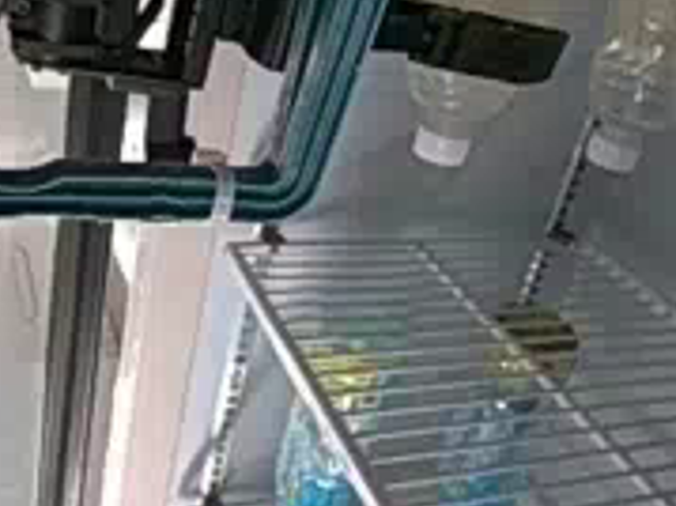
I'd like the distance from the camera to the spot at pixel (149, 322).
[A] 973 mm
[B] 625 mm
B
At what distance from the camera does the spot at pixel (236, 485) appear?
[A] 3648 mm
[B] 754 mm
[C] 1275 mm
[D] 2157 mm
B
Is the spot at pixel (236, 439) less than 1700 mm away from where the picture was taken?
[A] Yes
[B] No
A
How far off is the spot at pixel (217, 341) from whoever took this picture?
[A] 993 mm
[B] 1482 mm
[C] 665 mm
[D] 446 mm
C
How far away does the spot at pixel (674, 436) sit from the point where this was shot?
[A] 410 mm
[B] 674 mm
B
